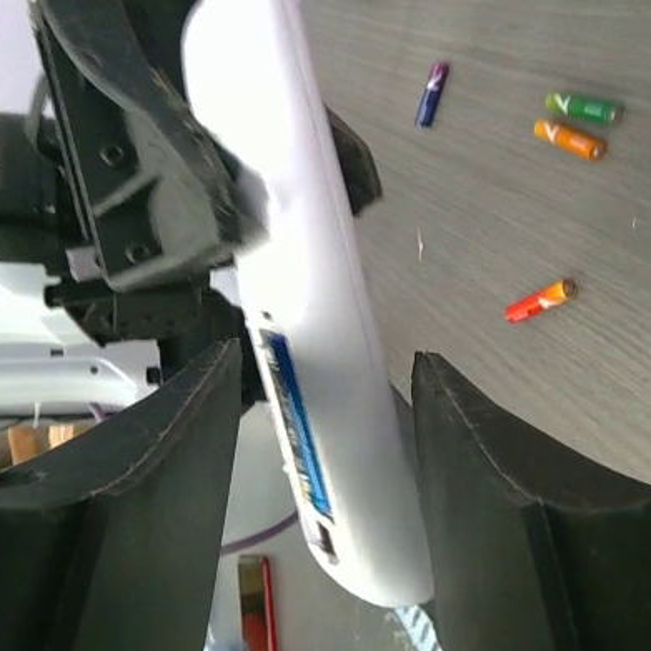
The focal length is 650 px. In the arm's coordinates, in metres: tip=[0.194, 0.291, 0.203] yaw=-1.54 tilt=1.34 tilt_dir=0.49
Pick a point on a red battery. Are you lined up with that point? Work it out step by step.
Red battery: at (565, 288)
Where the gripper would land, going straight down: (325, 358)
Offset right in the image ≈ -0.094 m (measured parallel to the ground, though from here the point appears right of the landing spot)
Offset up in the image ≈ 0.046 m
Image right, in the arm's axes = (cos(yaw), sin(yaw)) = (cos(-1.54), sin(-1.54)) = (0.031, -1.000)
Image up, in the arm's axes = (-sin(yaw), cos(yaw)) = (1.000, 0.031)
Move = offset right × image right + offset up × image up = -0.094 × (0.031, -1.000) + 0.046 × (1.000, 0.031) = (0.043, 0.095) m
Target = tip + move = (0.194, 0.291) + (0.043, 0.095) = (0.237, 0.386) m
Length of the move = √(0.043² + 0.095²) = 0.104 m
Lined up (within 0.02 m)? 0.104 ≥ 0.02, so no
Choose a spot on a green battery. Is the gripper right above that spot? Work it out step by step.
Green battery: at (576, 105)
Where the gripper would land, going straight down: (325, 358)
Offset right in the image ≈ -0.074 m (measured parallel to the ground, though from here the point appears right of the landing spot)
Offset up in the image ≈ 0.132 m
Image right, in the arm's axes = (cos(yaw), sin(yaw)) = (cos(-1.54), sin(-1.54)) = (0.031, -1.000)
Image up, in the arm's axes = (-sin(yaw), cos(yaw)) = (1.000, 0.031)
Move = offset right × image right + offset up × image up = -0.074 × (0.031, -1.000) + 0.132 × (1.000, 0.031) = (0.130, 0.078) m
Target = tip + move = (0.194, 0.291) + (0.130, 0.078) = (0.324, 0.369) m
Length of the move = √(0.130² + 0.078²) = 0.152 m
Lined up (within 0.02 m)? 0.152 ≥ 0.02, so no
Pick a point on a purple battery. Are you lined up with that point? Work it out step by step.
Purple battery: at (437, 80)
Where the gripper would land, going straight down: (325, 358)
Offset right in the image ≈ -0.185 m (measured parallel to the ground, though from here the point appears right of the landing spot)
Offset up in the image ≈ 0.197 m
Image right, in the arm's axes = (cos(yaw), sin(yaw)) = (cos(-1.54), sin(-1.54)) = (0.031, -1.000)
Image up, in the arm's axes = (-sin(yaw), cos(yaw)) = (1.000, 0.031)
Move = offset right × image right + offset up × image up = -0.185 × (0.031, -1.000) + 0.197 × (1.000, 0.031) = (0.191, 0.191) m
Target = tip + move = (0.194, 0.291) + (0.191, 0.191) = (0.385, 0.482) m
Length of the move = √(0.191² + 0.191²) = 0.270 m
Lined up (within 0.02 m)? 0.270 ≥ 0.02, so no
